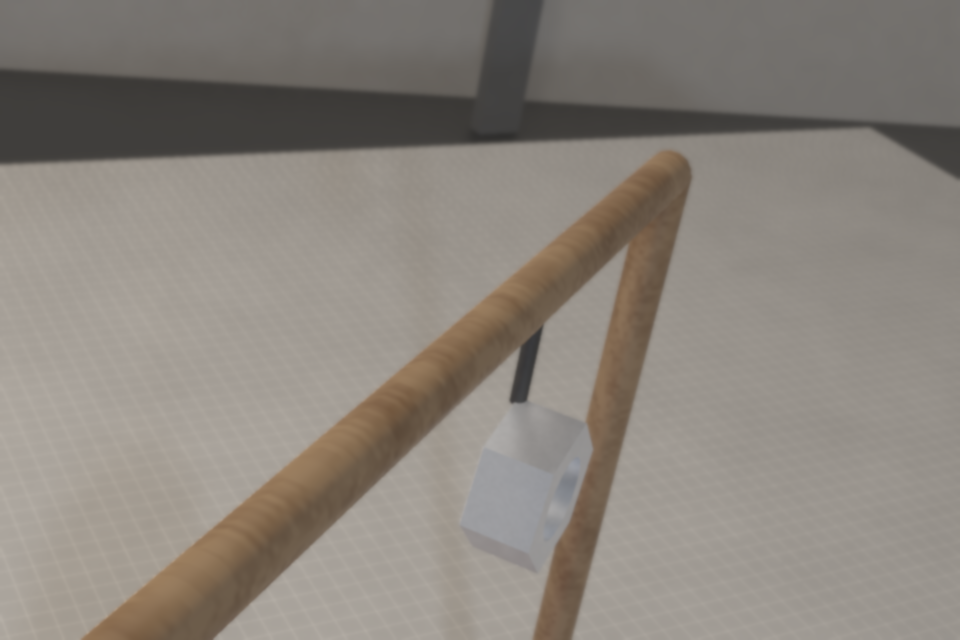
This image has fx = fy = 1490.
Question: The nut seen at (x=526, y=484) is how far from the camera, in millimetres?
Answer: roughly 255 mm

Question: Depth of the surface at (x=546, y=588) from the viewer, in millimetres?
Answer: roughly 366 mm

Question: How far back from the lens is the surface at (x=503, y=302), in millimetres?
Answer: roughly 238 mm

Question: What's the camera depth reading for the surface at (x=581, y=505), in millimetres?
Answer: roughly 351 mm

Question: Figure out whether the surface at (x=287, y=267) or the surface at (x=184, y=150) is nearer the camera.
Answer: the surface at (x=287, y=267)

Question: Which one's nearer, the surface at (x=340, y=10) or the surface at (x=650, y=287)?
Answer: the surface at (x=650, y=287)

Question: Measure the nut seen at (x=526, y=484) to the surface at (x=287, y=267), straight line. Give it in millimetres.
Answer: roughly 496 mm

